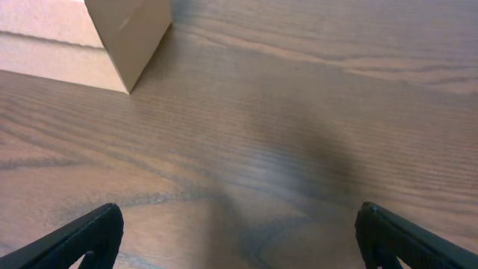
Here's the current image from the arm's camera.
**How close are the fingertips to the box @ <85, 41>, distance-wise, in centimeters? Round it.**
Roughly 19 centimeters.

